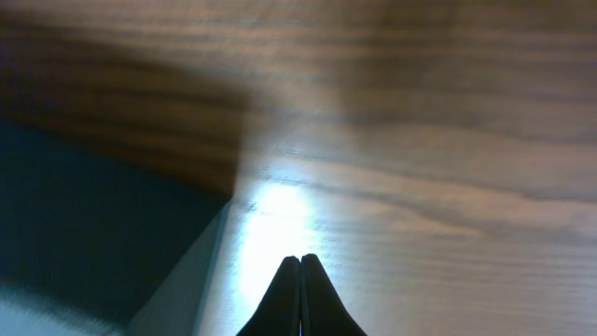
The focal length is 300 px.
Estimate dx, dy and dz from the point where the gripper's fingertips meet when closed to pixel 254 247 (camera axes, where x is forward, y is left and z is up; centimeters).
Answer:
(6.7, 2.2, -0.9)

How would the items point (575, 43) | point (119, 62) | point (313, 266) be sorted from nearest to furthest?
point (313, 266)
point (575, 43)
point (119, 62)

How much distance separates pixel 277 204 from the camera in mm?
152

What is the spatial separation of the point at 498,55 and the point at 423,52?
2.8cm

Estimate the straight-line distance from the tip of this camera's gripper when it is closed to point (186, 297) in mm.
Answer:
63

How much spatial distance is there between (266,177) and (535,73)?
12.0cm

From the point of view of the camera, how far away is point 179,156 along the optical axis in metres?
0.151

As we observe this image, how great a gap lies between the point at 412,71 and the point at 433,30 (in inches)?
0.65

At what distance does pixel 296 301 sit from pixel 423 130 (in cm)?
9.4

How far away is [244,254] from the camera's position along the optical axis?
165 millimetres

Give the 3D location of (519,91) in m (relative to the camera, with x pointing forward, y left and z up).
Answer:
(0.119, -0.089, 0.030)

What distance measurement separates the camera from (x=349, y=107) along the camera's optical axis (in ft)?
0.430

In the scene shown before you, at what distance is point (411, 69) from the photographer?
123 millimetres

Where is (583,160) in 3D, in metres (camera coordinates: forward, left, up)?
(0.124, -0.119, 0.003)

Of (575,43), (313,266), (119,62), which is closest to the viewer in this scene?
(313,266)

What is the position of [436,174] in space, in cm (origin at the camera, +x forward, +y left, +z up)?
(13.5, -6.3, -0.3)

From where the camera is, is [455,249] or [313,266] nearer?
[313,266]

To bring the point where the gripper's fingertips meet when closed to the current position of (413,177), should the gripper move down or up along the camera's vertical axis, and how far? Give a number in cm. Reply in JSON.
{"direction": "up", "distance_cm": 3.0}

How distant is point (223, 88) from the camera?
13.6cm

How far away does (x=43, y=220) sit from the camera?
10.4cm

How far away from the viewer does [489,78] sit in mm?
119

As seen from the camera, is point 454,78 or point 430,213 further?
point 430,213

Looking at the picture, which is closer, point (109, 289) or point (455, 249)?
point (109, 289)

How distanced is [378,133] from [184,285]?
0.103m

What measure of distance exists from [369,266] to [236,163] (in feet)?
0.281

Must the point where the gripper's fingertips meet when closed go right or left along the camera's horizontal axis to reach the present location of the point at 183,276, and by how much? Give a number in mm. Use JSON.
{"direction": "left", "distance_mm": 43}

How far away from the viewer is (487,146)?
128 mm
